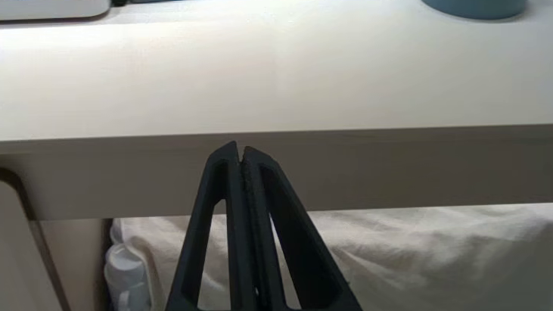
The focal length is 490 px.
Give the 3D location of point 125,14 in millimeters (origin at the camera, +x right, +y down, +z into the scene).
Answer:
(-177, -165, 572)

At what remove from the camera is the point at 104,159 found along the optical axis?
0.41 metres

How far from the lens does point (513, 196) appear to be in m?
0.51

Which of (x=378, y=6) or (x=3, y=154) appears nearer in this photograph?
(x=3, y=154)

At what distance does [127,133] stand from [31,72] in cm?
15.0

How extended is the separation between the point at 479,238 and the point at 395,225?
0.381 feet

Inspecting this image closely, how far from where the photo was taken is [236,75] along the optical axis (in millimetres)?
481

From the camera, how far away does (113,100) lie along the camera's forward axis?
0.44 metres

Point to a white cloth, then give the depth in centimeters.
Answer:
[432, 290], 76.2 centimeters

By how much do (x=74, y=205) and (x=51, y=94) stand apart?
105 mm

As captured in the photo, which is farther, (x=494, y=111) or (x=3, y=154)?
(x=494, y=111)

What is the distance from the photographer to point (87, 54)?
498mm

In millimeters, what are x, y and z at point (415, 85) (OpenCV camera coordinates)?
(125, -64, 488)

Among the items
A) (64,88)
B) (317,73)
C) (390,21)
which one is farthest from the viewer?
(390,21)

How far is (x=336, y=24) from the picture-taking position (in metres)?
0.58

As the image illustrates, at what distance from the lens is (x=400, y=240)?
0.76 m

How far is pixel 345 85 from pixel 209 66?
0.430 ft

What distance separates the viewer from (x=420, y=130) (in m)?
0.44
